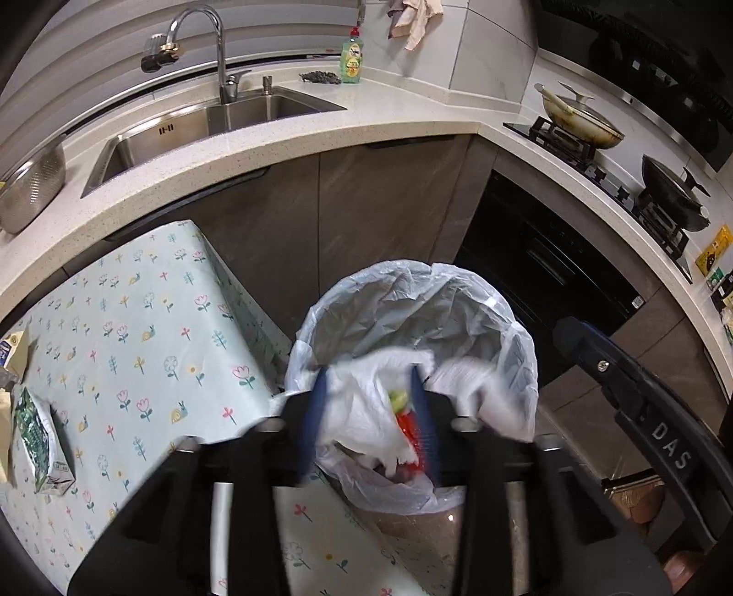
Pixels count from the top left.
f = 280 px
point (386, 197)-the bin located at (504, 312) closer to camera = the bin located at (504, 312)
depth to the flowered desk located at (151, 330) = 23.0 cm
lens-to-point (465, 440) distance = 7.4 cm
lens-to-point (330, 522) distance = 15.8 cm
